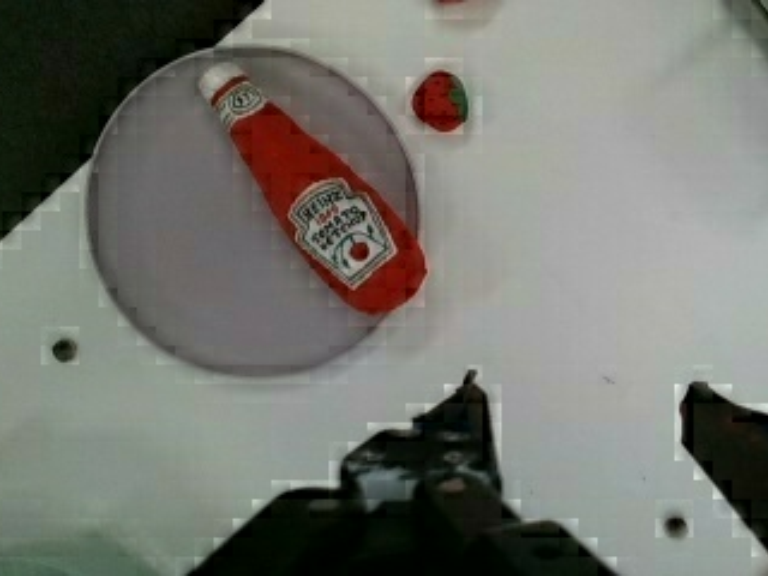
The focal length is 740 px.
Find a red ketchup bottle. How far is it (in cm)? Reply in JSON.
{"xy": [351, 236], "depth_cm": 48.5}
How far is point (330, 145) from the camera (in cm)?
53.1
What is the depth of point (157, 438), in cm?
53.9
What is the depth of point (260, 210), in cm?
52.9
